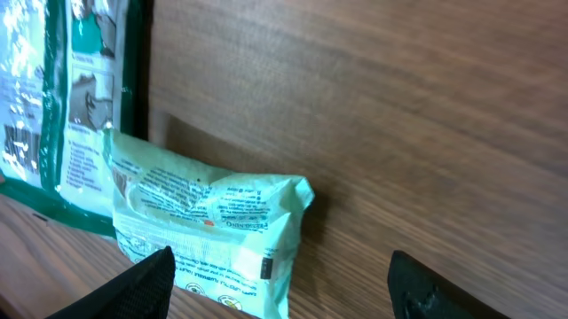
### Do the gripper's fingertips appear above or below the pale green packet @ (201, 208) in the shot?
Below.

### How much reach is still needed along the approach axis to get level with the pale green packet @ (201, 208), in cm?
4.1 cm.

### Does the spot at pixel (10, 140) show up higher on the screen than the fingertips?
Yes.

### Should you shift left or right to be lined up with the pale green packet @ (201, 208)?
Left.

